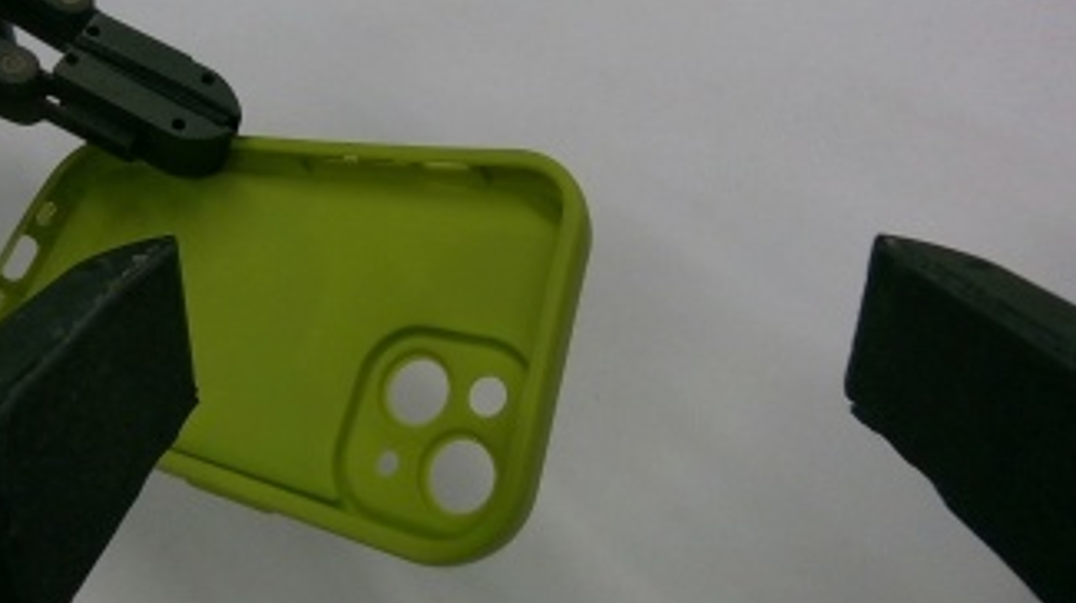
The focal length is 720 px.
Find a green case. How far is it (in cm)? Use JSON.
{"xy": [382, 260], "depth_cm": 15.1}
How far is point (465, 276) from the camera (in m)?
0.141
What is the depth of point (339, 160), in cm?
16.1
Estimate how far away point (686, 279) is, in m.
0.250
